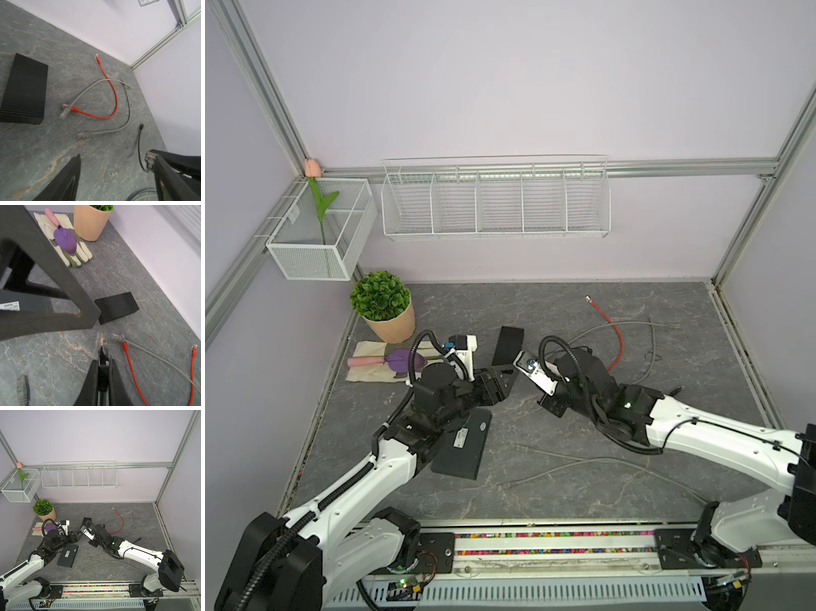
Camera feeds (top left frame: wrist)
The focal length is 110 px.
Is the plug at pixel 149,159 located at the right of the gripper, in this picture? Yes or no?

yes

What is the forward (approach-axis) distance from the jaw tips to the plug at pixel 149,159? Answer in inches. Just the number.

0.8

